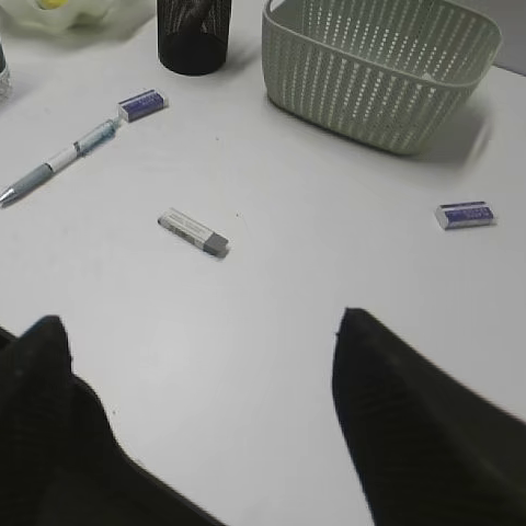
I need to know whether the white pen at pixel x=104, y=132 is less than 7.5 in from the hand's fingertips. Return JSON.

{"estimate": false}

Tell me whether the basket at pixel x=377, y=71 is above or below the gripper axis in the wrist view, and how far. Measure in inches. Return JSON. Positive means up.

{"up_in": 0.6}

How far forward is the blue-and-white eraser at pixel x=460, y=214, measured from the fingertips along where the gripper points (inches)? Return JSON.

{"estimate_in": 12.7}

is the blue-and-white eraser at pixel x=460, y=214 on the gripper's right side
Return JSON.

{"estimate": true}

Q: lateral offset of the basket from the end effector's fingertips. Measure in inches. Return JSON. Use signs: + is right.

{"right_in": 6.0}

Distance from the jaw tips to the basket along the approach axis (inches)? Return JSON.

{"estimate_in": 14.5}

